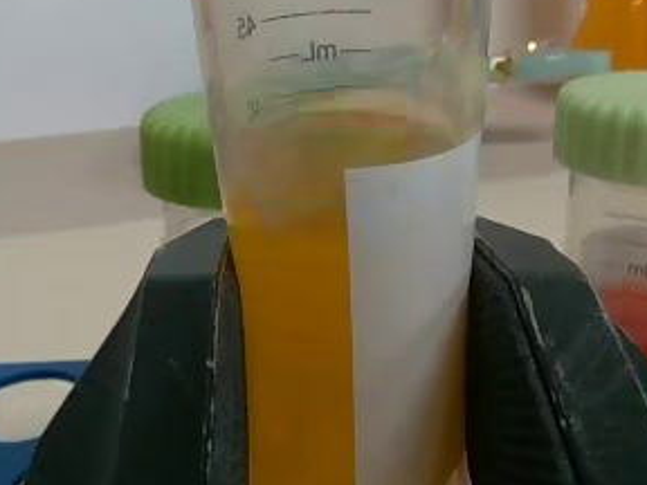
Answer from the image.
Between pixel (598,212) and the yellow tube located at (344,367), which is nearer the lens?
the yellow tube located at (344,367)
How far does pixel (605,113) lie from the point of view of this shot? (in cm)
approx. 14.2 cm
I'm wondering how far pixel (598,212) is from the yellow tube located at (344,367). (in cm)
approx. 8.1 cm
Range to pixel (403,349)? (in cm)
approx. 8.3 cm
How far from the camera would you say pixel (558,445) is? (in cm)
approx. 6.5 cm
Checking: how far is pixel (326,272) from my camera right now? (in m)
approx. 0.079 m
